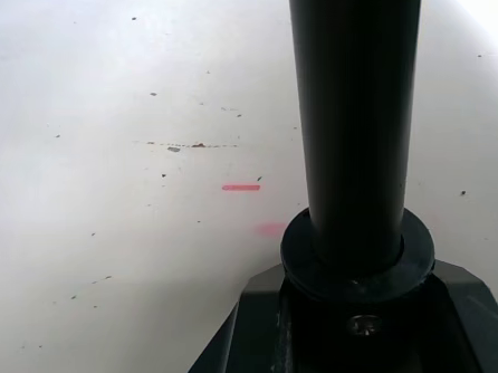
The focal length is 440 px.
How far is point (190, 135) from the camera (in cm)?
15.0
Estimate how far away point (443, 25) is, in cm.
21.0
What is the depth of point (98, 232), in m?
0.119
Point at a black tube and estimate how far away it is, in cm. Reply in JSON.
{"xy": [351, 165], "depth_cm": 6.3}
